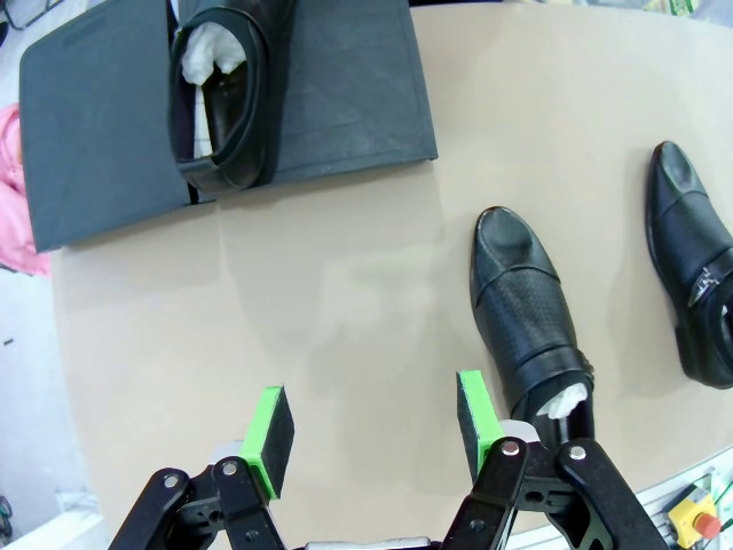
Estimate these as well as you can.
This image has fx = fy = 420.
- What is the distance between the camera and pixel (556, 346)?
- 12.0 in
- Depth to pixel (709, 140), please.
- 15.1 in
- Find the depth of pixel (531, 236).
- 14.1 in
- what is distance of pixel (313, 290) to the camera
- 15.6 in
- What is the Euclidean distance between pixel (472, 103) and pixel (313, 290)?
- 9.9 in
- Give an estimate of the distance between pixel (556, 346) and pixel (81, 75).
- 20.4 in
